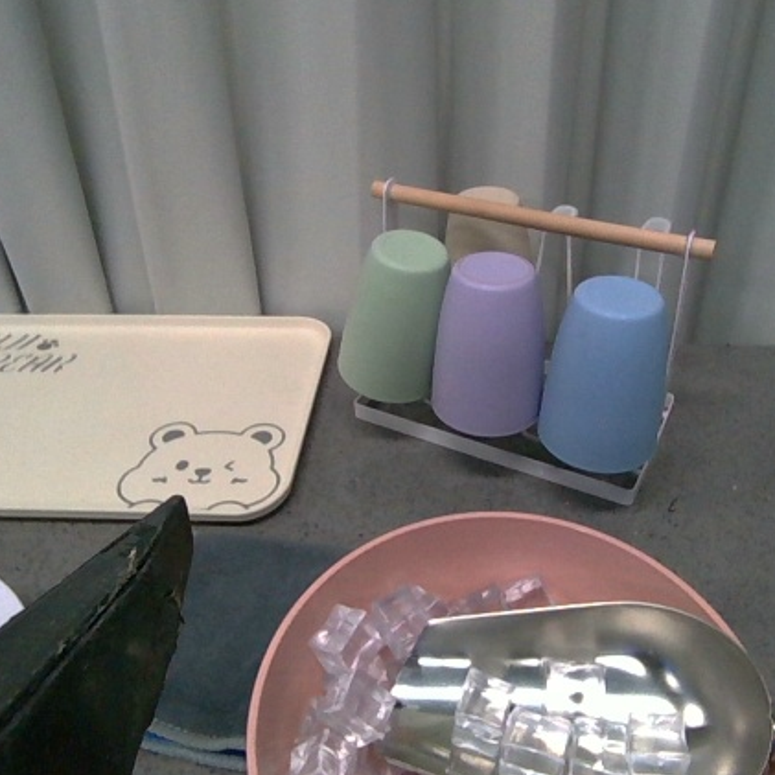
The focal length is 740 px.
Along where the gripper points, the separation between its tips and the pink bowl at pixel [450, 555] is 18.8 cm.
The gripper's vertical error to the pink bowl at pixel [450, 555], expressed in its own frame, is 19.9 cm down.
